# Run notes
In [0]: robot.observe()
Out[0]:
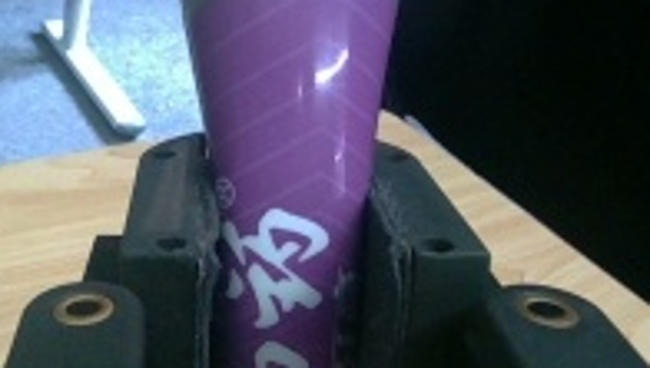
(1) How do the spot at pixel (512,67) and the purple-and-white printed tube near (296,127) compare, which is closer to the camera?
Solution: The purple-and-white printed tube near (296,127).
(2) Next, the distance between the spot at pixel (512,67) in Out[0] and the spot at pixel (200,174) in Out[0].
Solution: Around 144.8 centimeters.
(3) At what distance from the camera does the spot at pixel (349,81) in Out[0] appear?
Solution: Around 8.4 centimeters.
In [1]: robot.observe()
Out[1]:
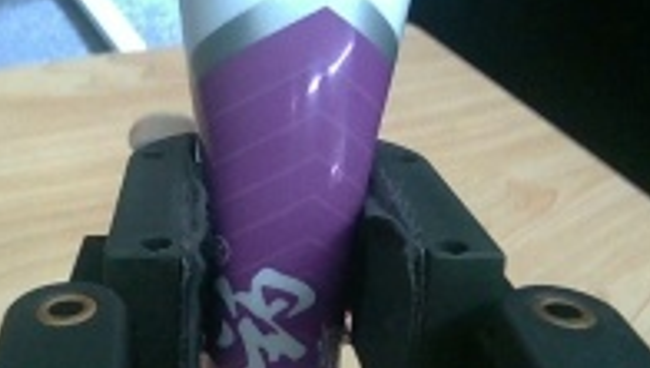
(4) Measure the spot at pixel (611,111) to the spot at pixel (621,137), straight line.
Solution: Around 4.8 centimeters.
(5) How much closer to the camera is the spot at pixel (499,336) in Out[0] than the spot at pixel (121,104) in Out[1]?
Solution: 29.4 centimeters.
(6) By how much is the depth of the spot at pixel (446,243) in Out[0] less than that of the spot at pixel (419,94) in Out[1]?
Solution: 39.4 centimeters.
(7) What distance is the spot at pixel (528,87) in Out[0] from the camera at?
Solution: Around 144.9 centimeters.
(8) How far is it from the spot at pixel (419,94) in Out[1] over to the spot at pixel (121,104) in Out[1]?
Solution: Around 19.8 centimeters.
